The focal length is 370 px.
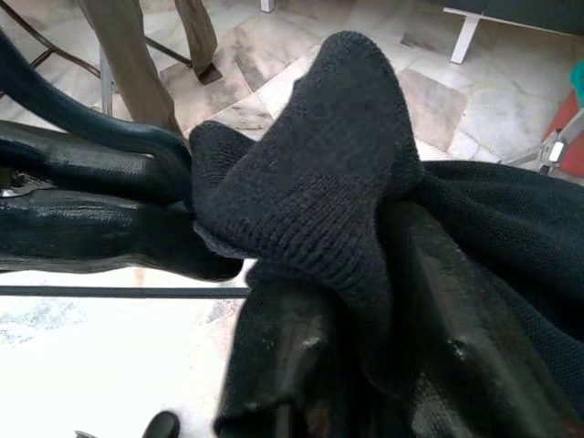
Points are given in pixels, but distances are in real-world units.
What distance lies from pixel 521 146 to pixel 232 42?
928mm

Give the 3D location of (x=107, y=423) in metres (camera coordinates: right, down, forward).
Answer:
(-0.378, 0.423, 0.743)

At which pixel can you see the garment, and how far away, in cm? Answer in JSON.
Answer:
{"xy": [338, 173], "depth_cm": 6.2}

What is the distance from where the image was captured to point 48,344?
2.709 ft

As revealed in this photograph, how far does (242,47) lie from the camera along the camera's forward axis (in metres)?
1.206

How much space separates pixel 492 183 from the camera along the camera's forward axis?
0.109 m

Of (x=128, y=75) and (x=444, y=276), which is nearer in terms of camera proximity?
(x=444, y=276)

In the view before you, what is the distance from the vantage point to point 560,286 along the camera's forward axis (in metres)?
0.088

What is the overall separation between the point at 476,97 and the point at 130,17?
912 millimetres

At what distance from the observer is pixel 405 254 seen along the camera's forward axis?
0.207 ft

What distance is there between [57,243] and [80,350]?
897 millimetres

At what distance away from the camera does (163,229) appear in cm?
8.5

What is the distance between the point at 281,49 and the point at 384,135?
123.5cm

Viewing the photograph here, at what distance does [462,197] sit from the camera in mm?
95

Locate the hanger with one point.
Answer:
(81, 109)

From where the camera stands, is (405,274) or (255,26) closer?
(405,274)

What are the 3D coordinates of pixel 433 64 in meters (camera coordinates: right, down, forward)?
(0.424, -0.455, 1.111)

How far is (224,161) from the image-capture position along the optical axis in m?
0.076

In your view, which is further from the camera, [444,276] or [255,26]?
[255,26]
